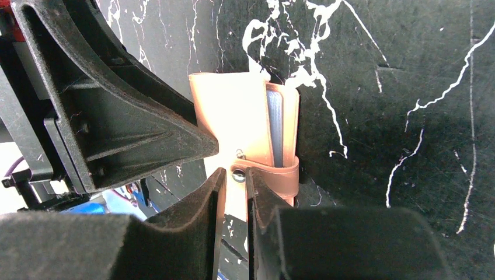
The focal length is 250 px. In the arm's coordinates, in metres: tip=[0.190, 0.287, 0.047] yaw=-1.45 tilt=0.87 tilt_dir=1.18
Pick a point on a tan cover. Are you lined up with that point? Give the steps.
Tan cover: at (229, 94)
Where the gripper would land if lowered straight down: (251, 163)
Offset right in the image ~ -0.016 m
Offset up in the image ~ 0.041 m
Image right, in the arm's axes = (cos(yaw), sin(yaw)) = (cos(-1.45), sin(-1.45)) = (0.121, -0.993)
Image up, in the arm's axes = (-sin(yaw), cos(yaw)) = (0.993, 0.121)
Move = offset right * image right + offset up * image up = -0.016 * (0.121, -0.993) + 0.041 * (0.993, 0.121) = (0.039, 0.021) m
Target = tip + move = (0.190, 0.287) + (0.039, 0.021) = (0.229, 0.308) m
Distance to move = sqrt(0.039**2 + 0.021**2) = 0.044 m
Lined up (within 0.02 m)? 0.044 >= 0.02, so no
